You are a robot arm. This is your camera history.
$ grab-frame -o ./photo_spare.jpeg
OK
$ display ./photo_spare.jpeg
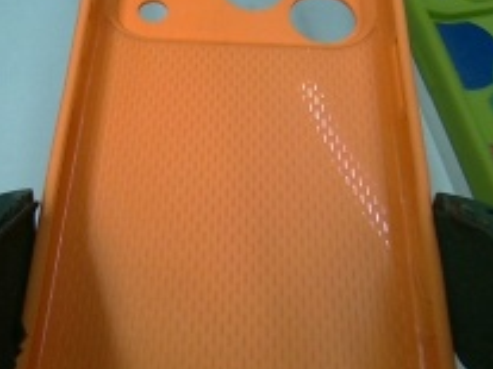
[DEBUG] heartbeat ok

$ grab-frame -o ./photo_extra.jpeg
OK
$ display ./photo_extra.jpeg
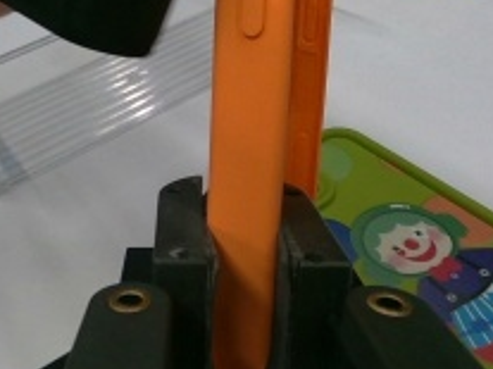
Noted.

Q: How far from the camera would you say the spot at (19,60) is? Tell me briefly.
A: Close to 15.4 inches.
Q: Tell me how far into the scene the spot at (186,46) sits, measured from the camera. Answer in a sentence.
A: I'd say 15.0 inches.
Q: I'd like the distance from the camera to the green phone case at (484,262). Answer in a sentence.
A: I'd estimate 8.3 inches.
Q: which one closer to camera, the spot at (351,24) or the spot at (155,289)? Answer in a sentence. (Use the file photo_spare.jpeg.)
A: The spot at (155,289) is closer.
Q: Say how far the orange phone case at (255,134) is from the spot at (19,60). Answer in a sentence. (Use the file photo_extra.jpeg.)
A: That's roughly 15.0 inches.
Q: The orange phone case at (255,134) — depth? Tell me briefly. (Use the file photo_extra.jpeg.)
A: Looks like 2.7 inches.
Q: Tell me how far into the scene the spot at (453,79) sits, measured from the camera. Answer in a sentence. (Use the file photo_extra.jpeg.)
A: That's 12.7 inches.
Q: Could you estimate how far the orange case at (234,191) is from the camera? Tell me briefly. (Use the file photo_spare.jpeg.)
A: Roughly 3.7 inches from the viewpoint.
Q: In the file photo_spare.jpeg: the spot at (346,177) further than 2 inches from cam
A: Yes.
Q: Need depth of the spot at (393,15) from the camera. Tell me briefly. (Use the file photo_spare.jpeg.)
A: Maybe 4.3 inches.
